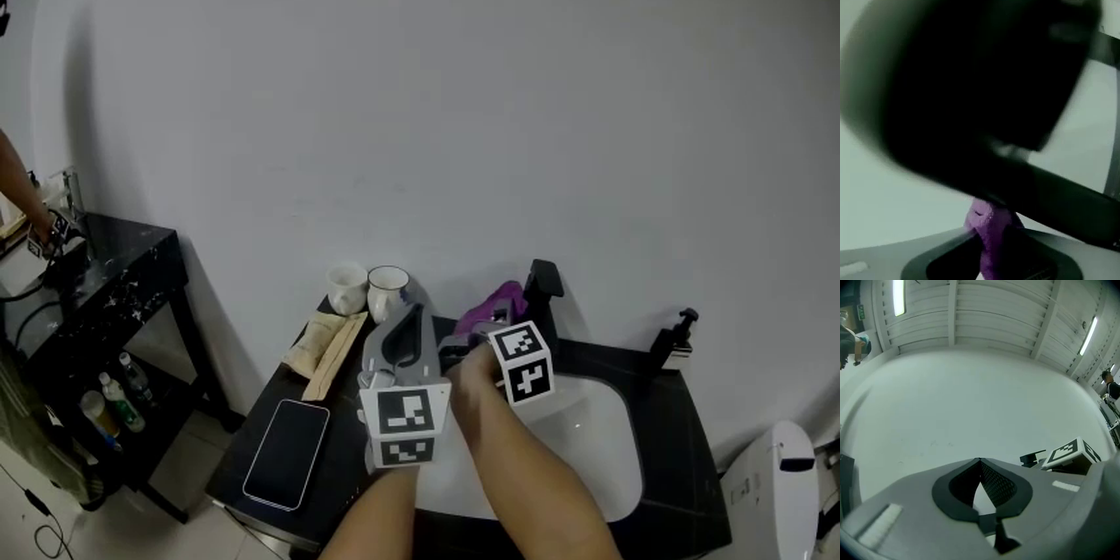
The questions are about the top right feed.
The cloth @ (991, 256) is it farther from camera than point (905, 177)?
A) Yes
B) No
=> B
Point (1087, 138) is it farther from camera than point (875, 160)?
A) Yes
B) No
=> B
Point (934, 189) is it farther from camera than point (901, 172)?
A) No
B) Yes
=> A
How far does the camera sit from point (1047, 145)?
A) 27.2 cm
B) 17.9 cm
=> B
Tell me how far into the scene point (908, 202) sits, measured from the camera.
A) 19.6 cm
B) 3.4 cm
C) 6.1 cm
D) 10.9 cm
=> A
